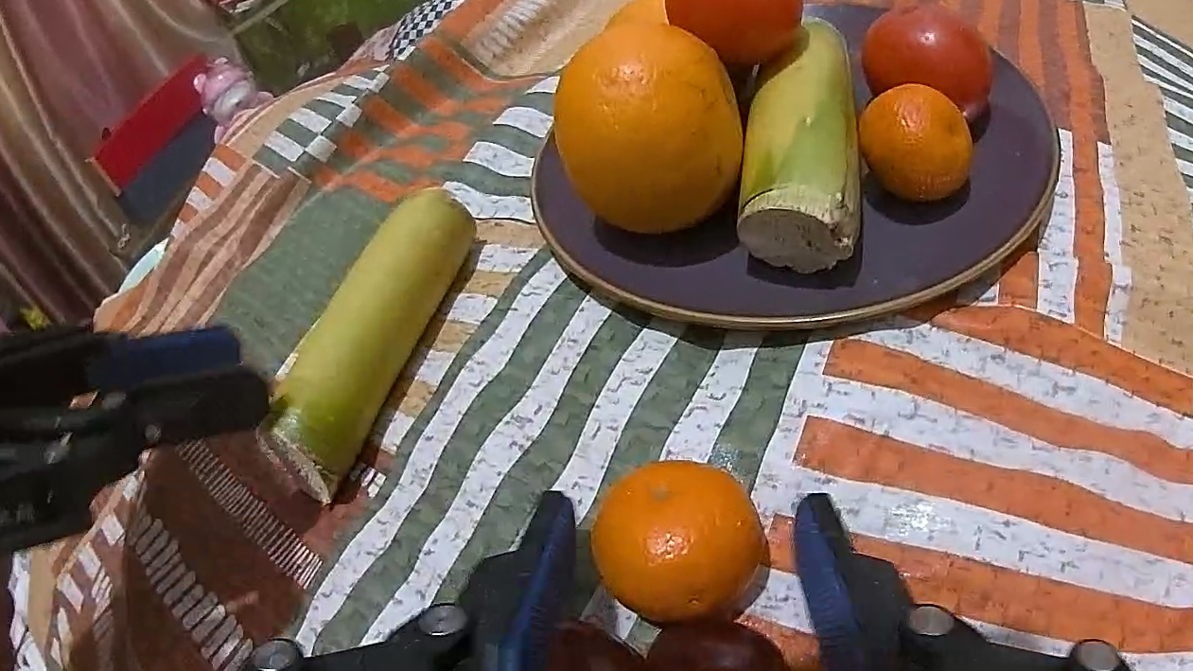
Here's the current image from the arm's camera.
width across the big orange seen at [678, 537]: 3.3 cm
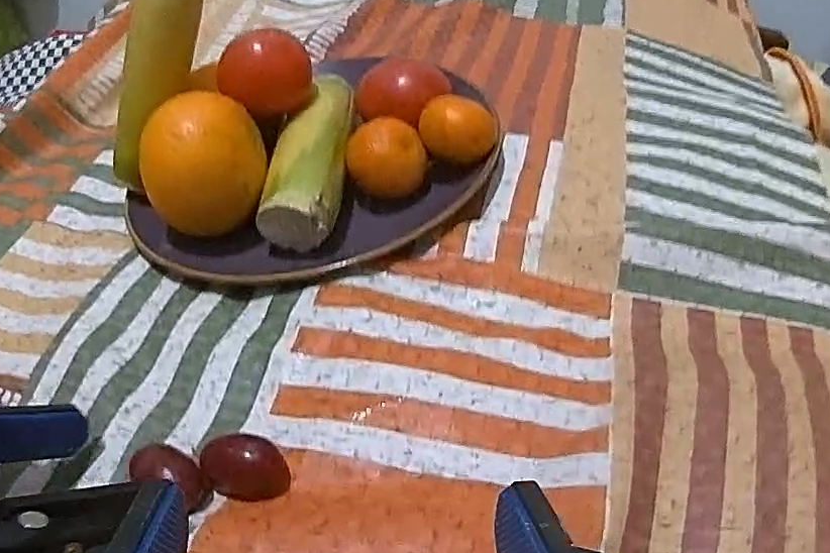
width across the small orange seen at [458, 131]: 3.5 cm
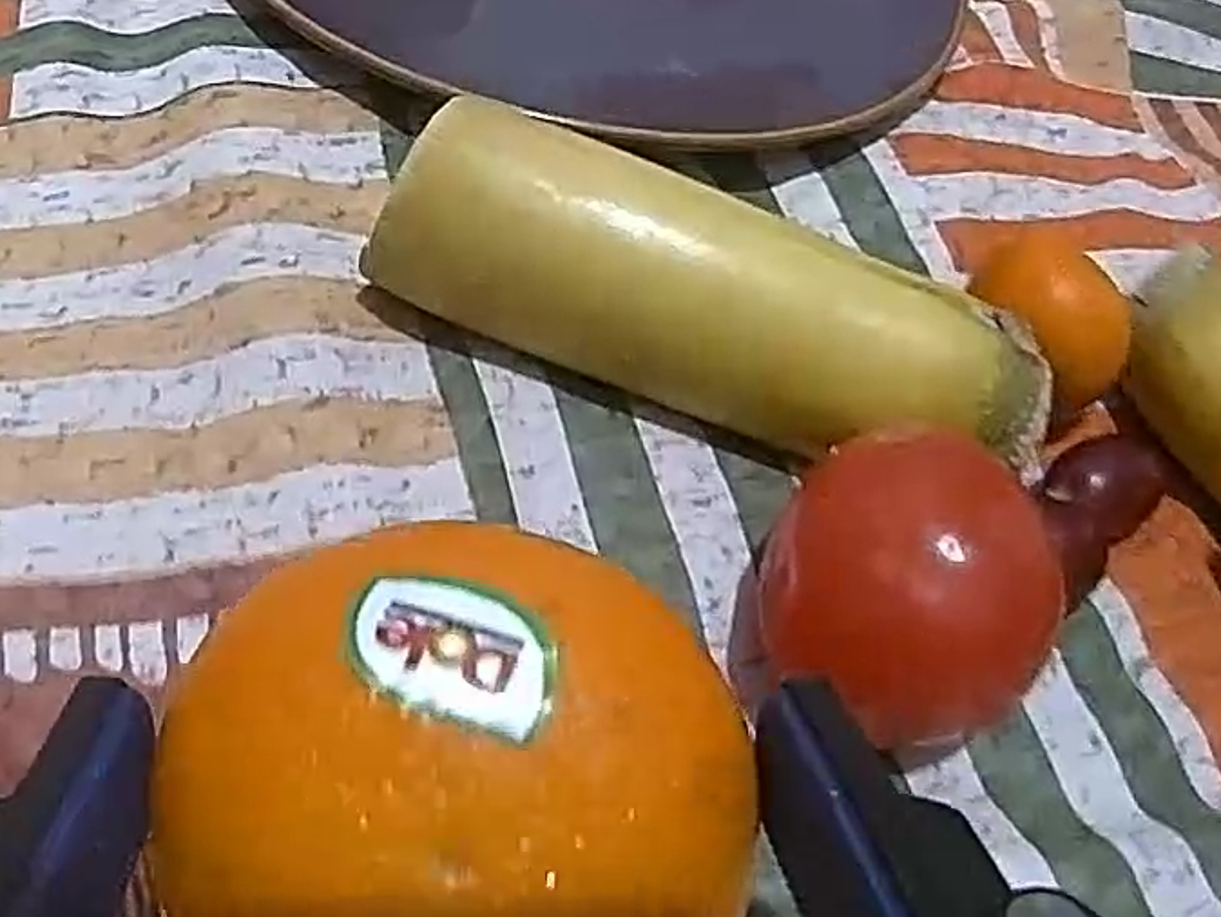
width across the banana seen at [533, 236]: 3.5 cm
